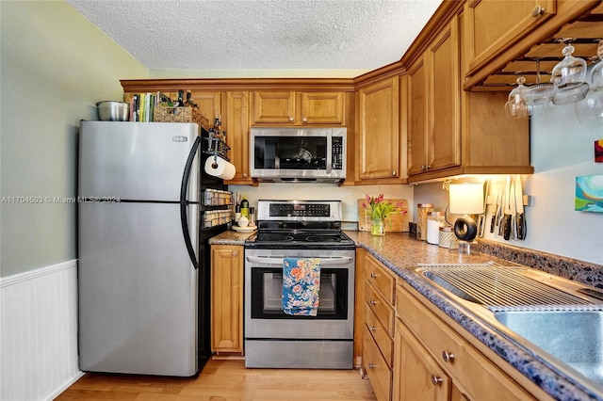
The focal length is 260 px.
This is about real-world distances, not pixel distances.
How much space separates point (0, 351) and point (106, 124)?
4.38ft

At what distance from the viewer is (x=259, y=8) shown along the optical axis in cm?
173

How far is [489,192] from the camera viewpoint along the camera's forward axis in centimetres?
155

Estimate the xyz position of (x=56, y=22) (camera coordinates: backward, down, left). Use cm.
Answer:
(-163, -111, 153)

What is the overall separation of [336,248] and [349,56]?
1.69m

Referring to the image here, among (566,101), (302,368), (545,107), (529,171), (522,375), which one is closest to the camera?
(522,375)

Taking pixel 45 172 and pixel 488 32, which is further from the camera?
pixel 45 172

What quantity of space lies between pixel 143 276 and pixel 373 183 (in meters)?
1.83

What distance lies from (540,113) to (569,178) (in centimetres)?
35

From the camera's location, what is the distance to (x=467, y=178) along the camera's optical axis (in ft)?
5.69

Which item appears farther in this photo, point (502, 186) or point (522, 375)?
point (502, 186)

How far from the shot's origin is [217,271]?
191 centimetres

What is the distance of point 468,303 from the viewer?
0.80 m

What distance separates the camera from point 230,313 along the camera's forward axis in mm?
1917

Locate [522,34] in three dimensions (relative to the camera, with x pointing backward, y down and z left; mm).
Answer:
(-879, -560, -744)

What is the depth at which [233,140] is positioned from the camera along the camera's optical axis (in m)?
2.29

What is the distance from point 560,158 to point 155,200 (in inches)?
84.6

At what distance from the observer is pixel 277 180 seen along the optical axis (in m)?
2.38

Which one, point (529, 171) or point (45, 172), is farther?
point (45, 172)

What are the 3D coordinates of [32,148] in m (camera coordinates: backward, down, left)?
(-1.47, -0.29, 1.52)

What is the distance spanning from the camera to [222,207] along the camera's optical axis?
225 centimetres

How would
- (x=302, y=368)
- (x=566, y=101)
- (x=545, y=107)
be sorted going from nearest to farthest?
1. (x=566, y=101)
2. (x=545, y=107)
3. (x=302, y=368)

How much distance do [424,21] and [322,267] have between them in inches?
74.5
